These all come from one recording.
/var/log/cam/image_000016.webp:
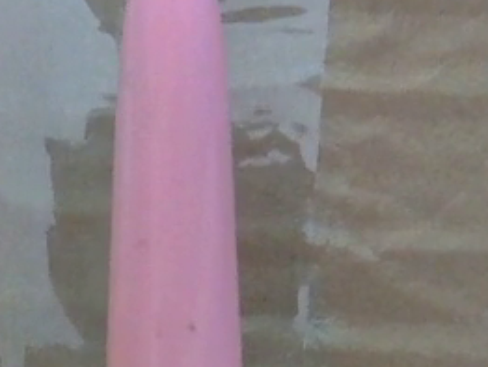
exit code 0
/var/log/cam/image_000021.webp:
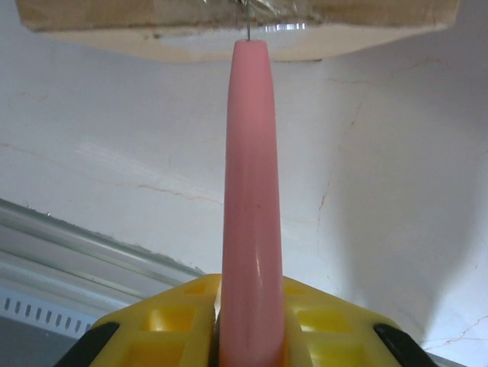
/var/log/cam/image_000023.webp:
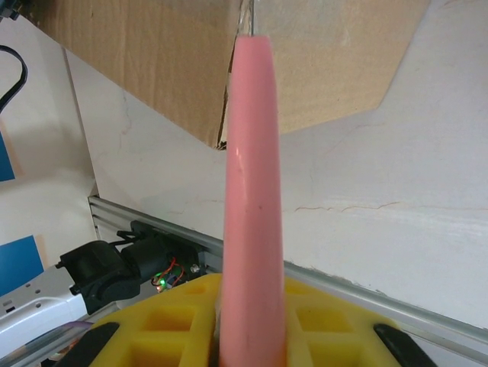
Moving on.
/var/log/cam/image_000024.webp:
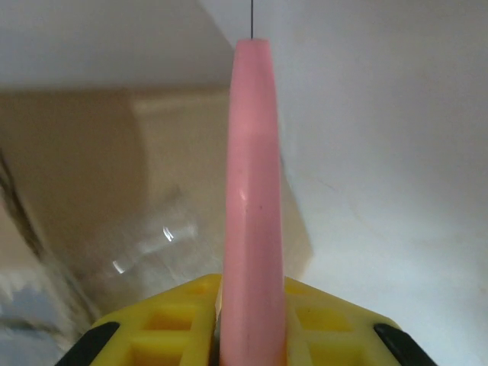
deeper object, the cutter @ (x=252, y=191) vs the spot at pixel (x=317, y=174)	The spot at pixel (x=317, y=174)
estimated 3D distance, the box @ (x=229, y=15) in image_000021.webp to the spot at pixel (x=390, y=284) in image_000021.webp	32 centimeters
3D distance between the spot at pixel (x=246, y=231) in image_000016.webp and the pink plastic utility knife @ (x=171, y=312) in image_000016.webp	4 centimeters
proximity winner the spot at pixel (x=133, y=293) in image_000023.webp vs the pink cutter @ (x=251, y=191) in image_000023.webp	The pink cutter @ (x=251, y=191) in image_000023.webp
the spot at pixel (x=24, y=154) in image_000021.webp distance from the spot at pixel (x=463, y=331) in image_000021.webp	49 centimeters
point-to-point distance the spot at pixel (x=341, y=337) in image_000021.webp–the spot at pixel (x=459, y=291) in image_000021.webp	35 centimeters
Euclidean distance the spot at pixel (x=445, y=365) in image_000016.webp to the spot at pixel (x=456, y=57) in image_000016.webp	4 centimeters
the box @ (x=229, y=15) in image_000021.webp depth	8 centimeters
